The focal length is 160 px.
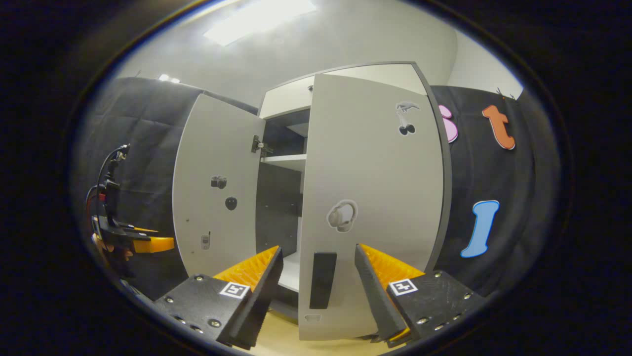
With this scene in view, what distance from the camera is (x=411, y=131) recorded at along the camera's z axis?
214 millimetres

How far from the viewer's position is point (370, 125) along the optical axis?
216 millimetres

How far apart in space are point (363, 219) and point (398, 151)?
0.127 meters

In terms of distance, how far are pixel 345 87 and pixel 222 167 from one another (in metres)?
0.348

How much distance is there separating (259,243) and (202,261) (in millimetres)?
222

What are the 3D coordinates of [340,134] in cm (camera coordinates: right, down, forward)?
(3.5, -7.8, 21.5)

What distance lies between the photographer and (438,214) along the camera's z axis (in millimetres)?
205

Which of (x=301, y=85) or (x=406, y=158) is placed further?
(x=301, y=85)

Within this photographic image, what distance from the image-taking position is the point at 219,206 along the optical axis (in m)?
0.349

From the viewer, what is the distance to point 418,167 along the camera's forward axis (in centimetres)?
21.1

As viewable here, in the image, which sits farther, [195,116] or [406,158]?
[195,116]

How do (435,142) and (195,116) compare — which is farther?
(195,116)

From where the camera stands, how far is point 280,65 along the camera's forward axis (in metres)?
0.818

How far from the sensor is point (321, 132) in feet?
0.703

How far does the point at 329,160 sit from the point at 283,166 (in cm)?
38.4

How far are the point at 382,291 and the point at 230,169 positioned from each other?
0.424 meters

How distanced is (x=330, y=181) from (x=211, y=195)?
30.4 cm

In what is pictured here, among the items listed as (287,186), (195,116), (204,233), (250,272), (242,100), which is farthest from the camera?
(242,100)

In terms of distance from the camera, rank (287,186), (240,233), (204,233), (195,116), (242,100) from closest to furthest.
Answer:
(195,116), (204,233), (240,233), (287,186), (242,100)

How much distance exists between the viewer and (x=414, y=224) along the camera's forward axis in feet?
0.678

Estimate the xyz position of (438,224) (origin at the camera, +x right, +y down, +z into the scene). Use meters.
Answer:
(0.210, 0.083, 0.204)

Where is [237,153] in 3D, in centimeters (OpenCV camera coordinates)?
(-21.8, -9.2, 39.1)

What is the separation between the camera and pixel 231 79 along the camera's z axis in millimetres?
670
